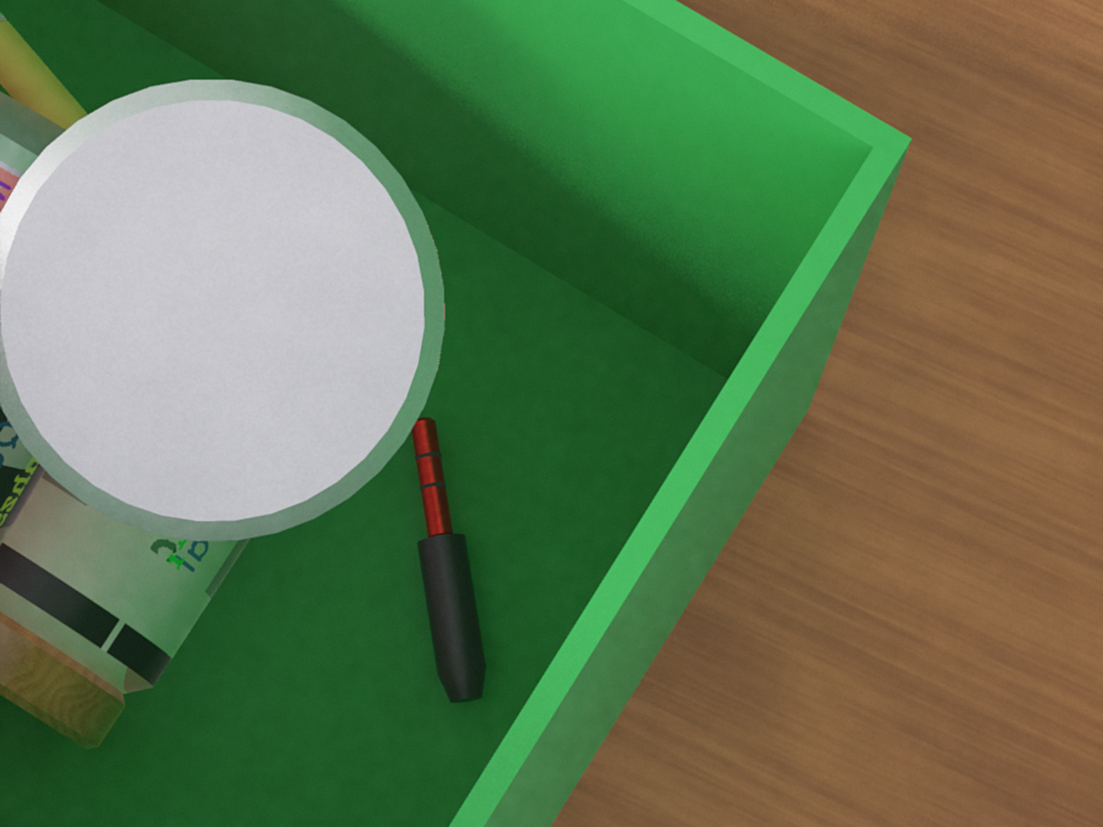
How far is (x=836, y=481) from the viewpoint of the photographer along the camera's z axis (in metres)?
0.725

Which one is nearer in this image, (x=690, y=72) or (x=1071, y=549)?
(x=690, y=72)

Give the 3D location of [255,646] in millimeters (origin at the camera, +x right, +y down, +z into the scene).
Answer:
(-72, 56, 714)

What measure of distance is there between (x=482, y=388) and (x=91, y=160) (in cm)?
20.6

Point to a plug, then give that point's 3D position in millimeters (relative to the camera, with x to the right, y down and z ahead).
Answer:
[447, 578], at (-25, 39, 705)

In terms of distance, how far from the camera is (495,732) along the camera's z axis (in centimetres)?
70.9

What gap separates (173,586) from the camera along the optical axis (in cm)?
66.0

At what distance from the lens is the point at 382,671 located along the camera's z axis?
0.713 m

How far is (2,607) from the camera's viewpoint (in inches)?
25.35

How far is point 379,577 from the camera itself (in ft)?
2.354

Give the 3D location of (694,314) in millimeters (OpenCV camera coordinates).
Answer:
(33, -23, 689)

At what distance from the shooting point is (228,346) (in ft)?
1.772

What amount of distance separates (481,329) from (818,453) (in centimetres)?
8.9

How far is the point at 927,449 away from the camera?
0.727 meters

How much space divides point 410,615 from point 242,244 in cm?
19.4

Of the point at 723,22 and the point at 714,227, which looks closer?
the point at 714,227

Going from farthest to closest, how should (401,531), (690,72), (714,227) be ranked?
1. (401,531)
2. (714,227)
3. (690,72)

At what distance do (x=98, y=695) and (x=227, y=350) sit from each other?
0.480 feet
